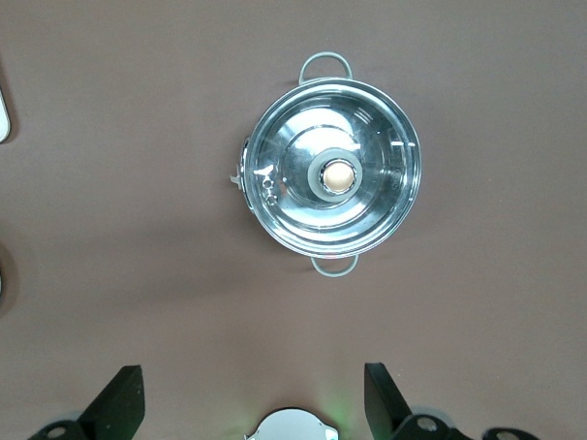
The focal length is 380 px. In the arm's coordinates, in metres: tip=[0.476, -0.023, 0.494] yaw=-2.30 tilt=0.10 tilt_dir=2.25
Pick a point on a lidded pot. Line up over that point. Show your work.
Lidded pot: pixel (331, 178)
Where the gripper would land: (273, 217)
Gap right in the image ≈ 0.074 m
Gap up in the image ≈ 0.060 m
Image right, in the arm's axes = (cos(yaw), sin(yaw)) = (cos(-2.30), sin(-2.30)) = (-0.666, -0.746)
Image up, in the arm's axes = (-sin(yaw), cos(yaw)) = (0.746, -0.666)
Move = gap right · image right + gap up · image up = 0.074 · (-0.666, -0.746) + 0.060 · (0.746, -0.666) = (-0.005, -0.095) m
Target = tip + move = (0.476, -0.023) + (-0.005, -0.095) = (0.471, -0.118) m
Length of the move = √((-0.005)² + (-0.095)²) = 0.095 m
Already lined up (within 0.02 m)? 0.095 ≥ 0.02, so no
